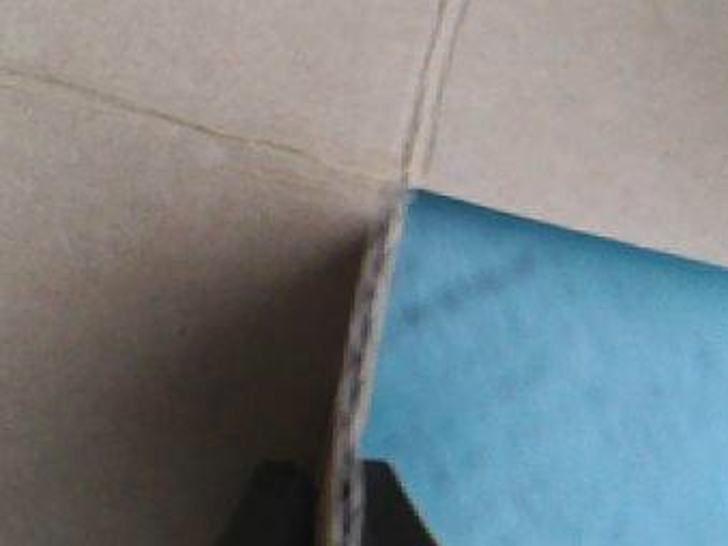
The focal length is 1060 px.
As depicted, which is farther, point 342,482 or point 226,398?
point 226,398

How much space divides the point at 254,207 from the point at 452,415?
49 millimetres

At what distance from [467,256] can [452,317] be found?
0.010 meters

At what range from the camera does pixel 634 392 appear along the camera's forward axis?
0.616ft

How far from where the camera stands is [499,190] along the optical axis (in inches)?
7.10

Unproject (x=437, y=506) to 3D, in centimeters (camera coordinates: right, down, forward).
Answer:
(1.2, 3.9, 18.1)

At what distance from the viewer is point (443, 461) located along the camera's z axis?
181 mm

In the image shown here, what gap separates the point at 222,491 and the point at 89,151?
0.059m

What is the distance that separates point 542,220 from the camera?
18.3cm

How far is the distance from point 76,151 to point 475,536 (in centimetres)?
9.2

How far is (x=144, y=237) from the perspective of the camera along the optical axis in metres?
0.168

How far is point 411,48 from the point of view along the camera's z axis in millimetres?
176

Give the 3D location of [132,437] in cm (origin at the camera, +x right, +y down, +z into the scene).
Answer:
(-3.7, 2.6, 16.9)

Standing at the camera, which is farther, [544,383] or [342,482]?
[544,383]

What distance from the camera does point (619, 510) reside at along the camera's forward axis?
18.8cm

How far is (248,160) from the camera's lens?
0.561 feet

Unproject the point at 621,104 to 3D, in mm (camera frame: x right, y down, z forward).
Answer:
(44, -29, 184)

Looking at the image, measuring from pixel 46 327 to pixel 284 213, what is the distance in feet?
0.138

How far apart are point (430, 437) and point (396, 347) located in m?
0.017

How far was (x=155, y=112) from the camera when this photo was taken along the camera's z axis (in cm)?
16.8

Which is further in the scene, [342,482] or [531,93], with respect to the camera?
[531,93]
